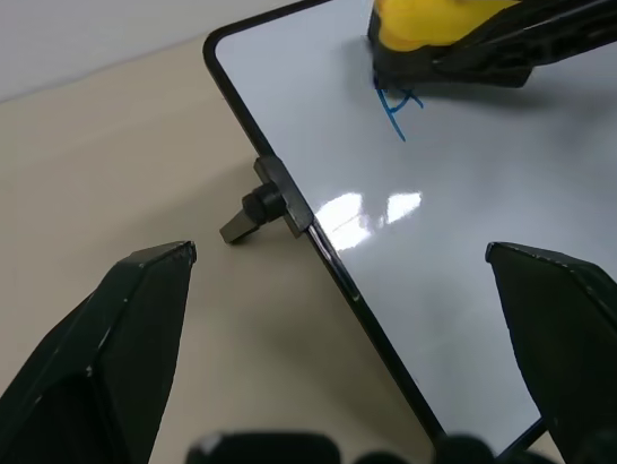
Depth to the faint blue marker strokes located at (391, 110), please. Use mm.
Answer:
187 mm, roughly.
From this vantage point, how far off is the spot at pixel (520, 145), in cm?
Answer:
Looks like 18.8 cm.
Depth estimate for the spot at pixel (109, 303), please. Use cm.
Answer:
About 6.8 cm.
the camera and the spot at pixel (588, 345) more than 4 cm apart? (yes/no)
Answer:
Yes.
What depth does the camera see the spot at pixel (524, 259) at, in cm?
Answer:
The depth is 9.1 cm.
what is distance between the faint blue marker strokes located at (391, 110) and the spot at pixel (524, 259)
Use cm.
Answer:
roughly 11.2 cm
